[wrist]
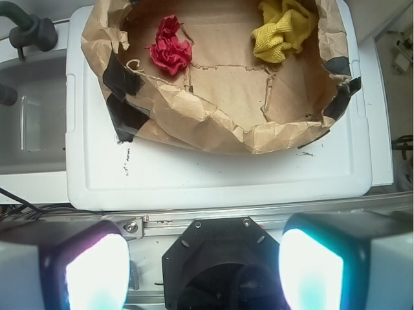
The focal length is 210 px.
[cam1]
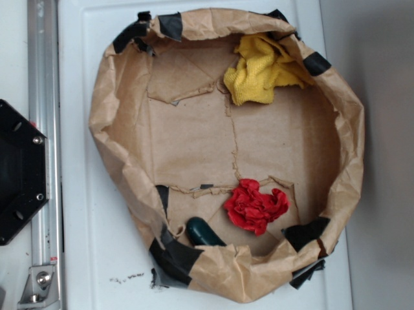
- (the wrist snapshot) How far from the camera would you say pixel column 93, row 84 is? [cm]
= 28.7
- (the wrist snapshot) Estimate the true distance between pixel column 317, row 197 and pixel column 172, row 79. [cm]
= 24.9
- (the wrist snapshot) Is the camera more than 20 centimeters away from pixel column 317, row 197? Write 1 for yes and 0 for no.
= 1
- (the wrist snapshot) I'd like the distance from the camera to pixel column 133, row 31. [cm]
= 28.3
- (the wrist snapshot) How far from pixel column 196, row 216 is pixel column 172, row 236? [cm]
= 4.1
